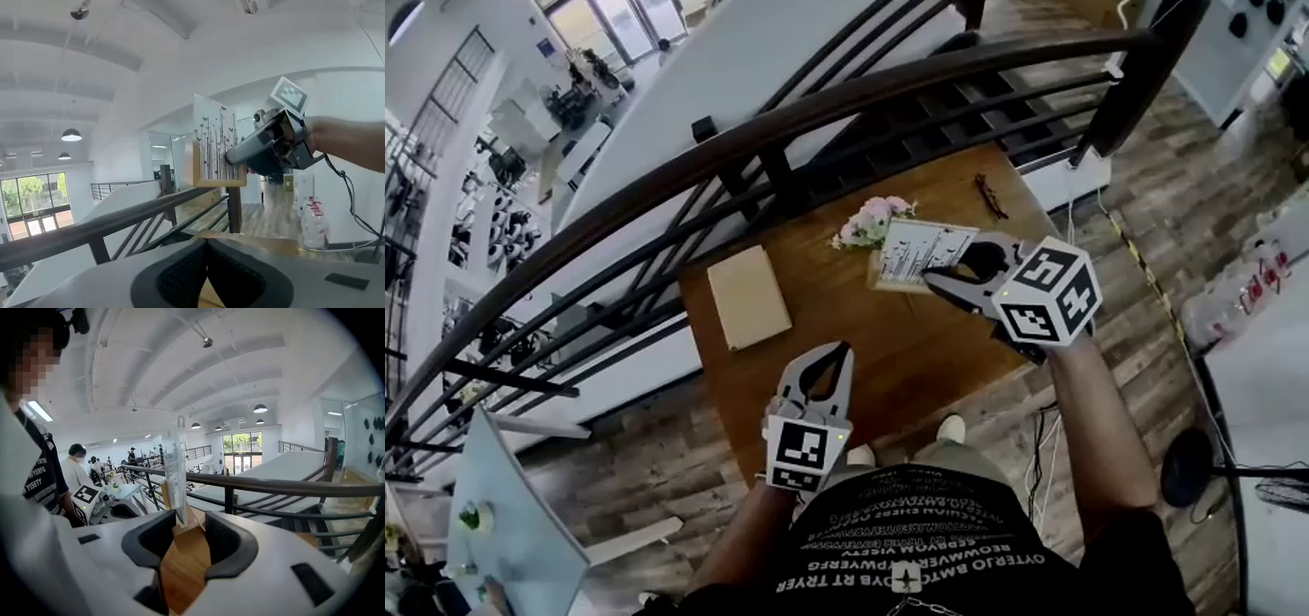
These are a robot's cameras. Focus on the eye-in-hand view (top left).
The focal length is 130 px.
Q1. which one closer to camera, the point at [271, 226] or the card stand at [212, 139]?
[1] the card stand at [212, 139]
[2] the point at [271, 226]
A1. 1

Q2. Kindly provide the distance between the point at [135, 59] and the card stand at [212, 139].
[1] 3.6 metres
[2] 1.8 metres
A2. 1

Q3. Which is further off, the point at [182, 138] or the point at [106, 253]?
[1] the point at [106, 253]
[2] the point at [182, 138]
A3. 2

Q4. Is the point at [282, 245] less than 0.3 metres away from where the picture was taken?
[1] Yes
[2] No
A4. 2

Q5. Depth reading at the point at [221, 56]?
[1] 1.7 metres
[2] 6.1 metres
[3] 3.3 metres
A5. 1

